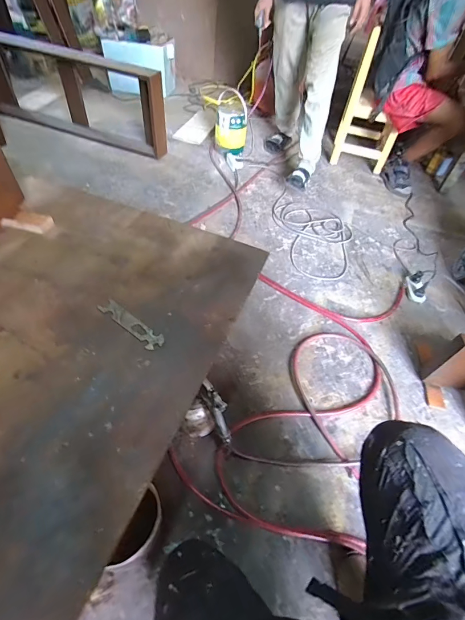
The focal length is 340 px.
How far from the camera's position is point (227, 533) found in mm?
743

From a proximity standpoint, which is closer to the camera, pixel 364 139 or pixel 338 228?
pixel 338 228

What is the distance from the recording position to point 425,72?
5.050 ft

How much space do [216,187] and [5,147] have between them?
3.630 feet

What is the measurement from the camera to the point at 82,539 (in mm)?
375

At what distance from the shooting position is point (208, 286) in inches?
25.29

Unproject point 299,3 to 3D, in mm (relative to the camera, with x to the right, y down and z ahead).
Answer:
(283, -1295, 1419)

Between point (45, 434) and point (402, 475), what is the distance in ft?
1.549

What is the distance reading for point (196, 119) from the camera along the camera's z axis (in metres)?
2.159

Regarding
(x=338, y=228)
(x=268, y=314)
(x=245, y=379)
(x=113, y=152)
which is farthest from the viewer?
(x=113, y=152)

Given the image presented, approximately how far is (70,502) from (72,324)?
268 mm

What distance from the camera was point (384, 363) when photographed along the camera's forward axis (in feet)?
3.546

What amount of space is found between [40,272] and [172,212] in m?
0.954

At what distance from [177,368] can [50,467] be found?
202 mm

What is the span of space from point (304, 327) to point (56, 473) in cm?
87.9

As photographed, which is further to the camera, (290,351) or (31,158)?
(31,158)

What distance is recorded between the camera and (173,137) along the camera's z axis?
1.983 m

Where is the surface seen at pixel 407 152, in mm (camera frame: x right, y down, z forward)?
(932, -838, 1784)

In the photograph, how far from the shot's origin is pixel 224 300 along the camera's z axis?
624 millimetres

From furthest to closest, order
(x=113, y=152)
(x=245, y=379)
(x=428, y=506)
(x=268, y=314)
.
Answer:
1. (x=113, y=152)
2. (x=268, y=314)
3. (x=245, y=379)
4. (x=428, y=506)

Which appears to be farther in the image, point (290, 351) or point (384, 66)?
point (384, 66)

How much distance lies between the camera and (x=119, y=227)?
73.3cm

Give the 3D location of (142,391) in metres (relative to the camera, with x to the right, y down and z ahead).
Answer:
(-0.131, 0.118, 0.489)
